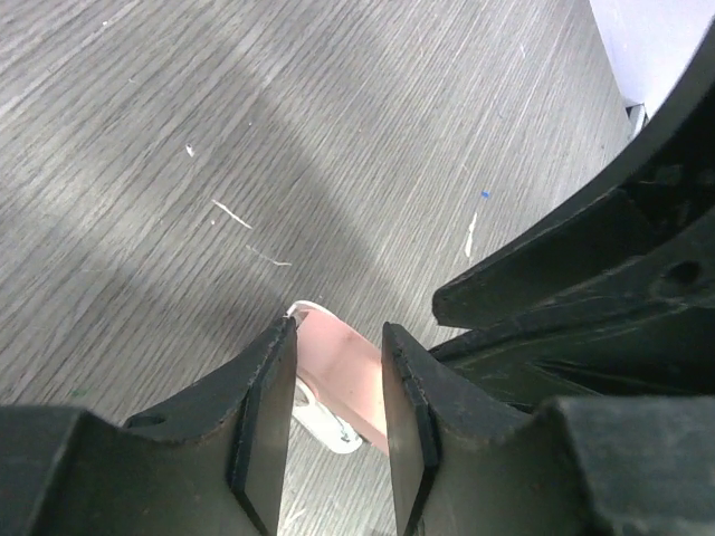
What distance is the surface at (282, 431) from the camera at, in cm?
Approx. 11.7 cm
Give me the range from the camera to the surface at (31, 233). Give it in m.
Approx. 0.122 m
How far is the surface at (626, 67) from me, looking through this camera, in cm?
Approx. 46.7 cm
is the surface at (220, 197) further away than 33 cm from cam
No
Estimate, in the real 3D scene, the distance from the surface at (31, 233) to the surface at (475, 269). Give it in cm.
Approx. 13.0 cm
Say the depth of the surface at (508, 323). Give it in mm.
Approx. 128 mm
